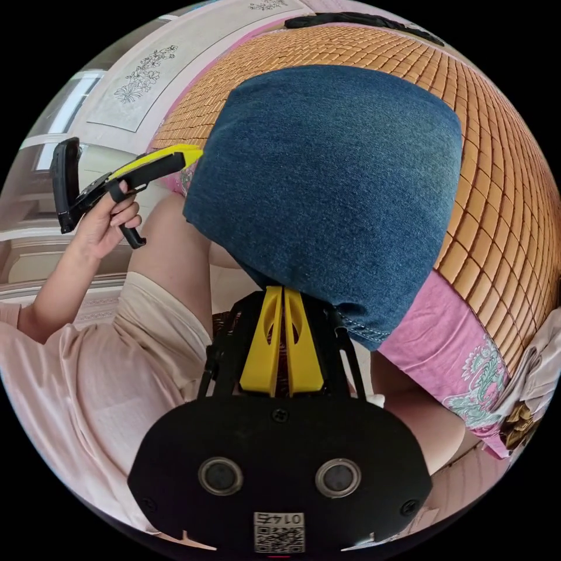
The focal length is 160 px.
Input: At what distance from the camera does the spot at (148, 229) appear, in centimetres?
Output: 21.0 centimetres
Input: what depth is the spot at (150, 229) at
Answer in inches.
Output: 8.2 inches
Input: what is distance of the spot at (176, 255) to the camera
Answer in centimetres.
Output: 21.3 centimetres
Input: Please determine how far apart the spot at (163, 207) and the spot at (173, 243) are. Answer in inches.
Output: 3.5 inches
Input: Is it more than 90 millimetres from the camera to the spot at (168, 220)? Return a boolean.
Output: True
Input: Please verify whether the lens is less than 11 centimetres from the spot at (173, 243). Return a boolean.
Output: False
